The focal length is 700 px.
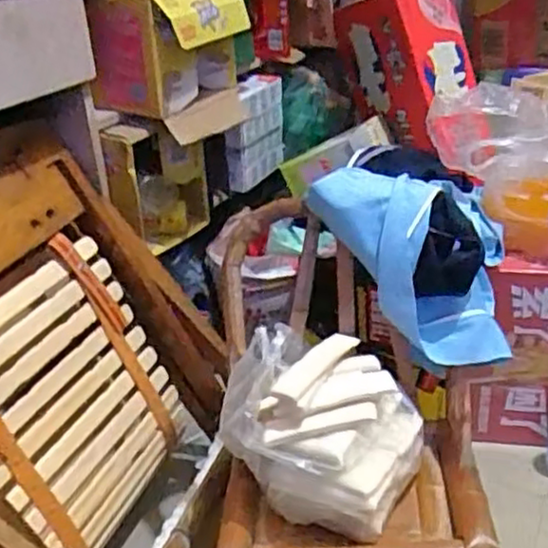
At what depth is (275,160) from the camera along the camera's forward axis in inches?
67.72

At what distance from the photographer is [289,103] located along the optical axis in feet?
5.584

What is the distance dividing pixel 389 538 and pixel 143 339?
1.792 feet

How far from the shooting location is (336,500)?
89.0 centimetres

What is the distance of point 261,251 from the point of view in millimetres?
1542

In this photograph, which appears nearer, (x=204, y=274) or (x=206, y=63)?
(x=206, y=63)

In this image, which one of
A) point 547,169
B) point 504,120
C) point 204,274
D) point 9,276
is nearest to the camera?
point 9,276

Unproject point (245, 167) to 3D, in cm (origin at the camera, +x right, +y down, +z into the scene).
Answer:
(-6.4, -24.3, 159.2)

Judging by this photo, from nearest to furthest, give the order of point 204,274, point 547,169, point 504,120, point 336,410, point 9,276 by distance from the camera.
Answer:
1. point 336,410
2. point 9,276
3. point 547,169
4. point 504,120
5. point 204,274

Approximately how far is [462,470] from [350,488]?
0.184 m

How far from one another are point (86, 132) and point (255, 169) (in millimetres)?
507

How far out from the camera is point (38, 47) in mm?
1055

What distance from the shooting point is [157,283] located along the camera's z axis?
3.989ft

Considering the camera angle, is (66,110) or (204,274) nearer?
(66,110)

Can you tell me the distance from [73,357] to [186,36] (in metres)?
0.558

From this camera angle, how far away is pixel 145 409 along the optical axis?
1228 mm

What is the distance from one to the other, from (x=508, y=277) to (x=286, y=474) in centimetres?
54.2

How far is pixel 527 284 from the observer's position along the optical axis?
1.178m

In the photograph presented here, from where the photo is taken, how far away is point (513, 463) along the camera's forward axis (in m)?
1.321

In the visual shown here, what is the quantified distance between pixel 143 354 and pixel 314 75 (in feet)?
2.702

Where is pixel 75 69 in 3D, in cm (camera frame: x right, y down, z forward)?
(-31.0, -32.1, 111.3)

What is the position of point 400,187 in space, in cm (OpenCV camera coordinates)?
(18.2, -12.4, 98.7)

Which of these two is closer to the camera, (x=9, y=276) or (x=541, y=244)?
(x=9, y=276)
